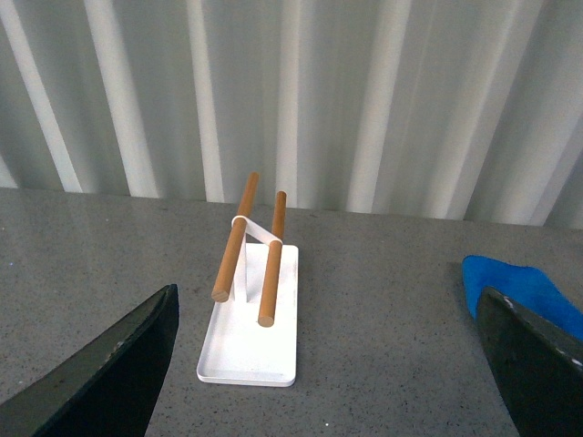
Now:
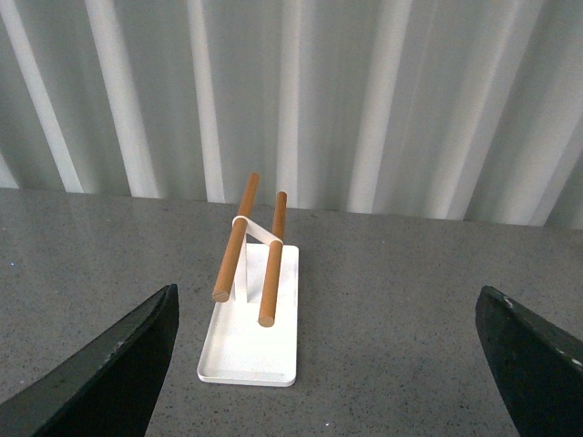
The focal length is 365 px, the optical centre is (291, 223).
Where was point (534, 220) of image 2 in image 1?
[533, 220]
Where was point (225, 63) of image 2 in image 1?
[224, 62]
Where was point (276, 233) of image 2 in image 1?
[276, 233]
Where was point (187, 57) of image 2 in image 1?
[186, 57]
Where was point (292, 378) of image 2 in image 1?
[292, 378]
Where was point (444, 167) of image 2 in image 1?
[443, 167]
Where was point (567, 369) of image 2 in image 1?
on the gripper
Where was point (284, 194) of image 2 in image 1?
[284, 193]
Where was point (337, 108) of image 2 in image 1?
[336, 108]
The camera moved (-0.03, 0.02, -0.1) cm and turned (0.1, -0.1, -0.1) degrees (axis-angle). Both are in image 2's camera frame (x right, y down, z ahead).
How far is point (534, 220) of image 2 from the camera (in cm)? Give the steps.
In image 1: (533, 220)
Lens distortion: small
Corrected for the turn = (533, 220) rotated by (-0.1, 0.1, 0.1) degrees = (534, 221)
Disparity in y = 221 − 220 = 1 px, too small to triangulate
Depth ≈ 70.0 cm
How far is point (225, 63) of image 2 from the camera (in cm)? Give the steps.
In image 1: (224, 62)
Lens distortion: small
Corrected for the turn = (224, 62) rotated by (-0.1, 0.1, 0.1) degrees = (225, 63)
Disparity in x = 225 − 225 = 0 px, too small to triangulate
Depth ≈ 57.9 cm
